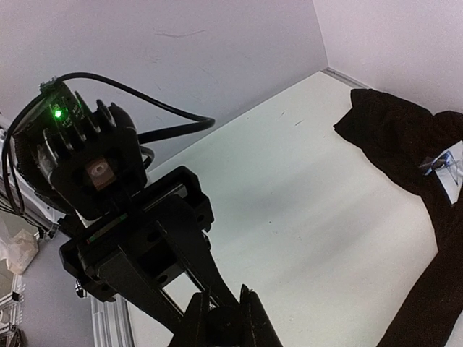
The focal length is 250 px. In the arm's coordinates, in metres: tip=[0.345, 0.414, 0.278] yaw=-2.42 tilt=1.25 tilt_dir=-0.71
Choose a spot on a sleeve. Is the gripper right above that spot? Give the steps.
Sleeve: pixel (405, 137)
Where the gripper would land: (303, 339)
Offset right in the picture ~ 0.247 m
Offset up in the picture ~ 0.265 m
Picture right, in the arm's axes = (cos(yaw), sin(yaw)) = (cos(-2.42), sin(-2.42)) = (-0.751, -0.661)
Picture up, in the arm's axes = (-sin(yaw), cos(yaw)) = (0.661, -0.751)
Move = offset right * picture right + offset up * picture up = 0.247 * (-0.751, -0.661) + 0.265 * (0.661, -0.751) = (-0.010, -0.362) m
Target = tip + move = (0.345, 0.414) + (-0.010, -0.362) = (0.335, 0.052) m
Length of the move = sqrt((-0.010)**2 + (-0.362)**2) = 0.362 m
Lined up (within 0.02 m)? 0.362 >= 0.02, so no
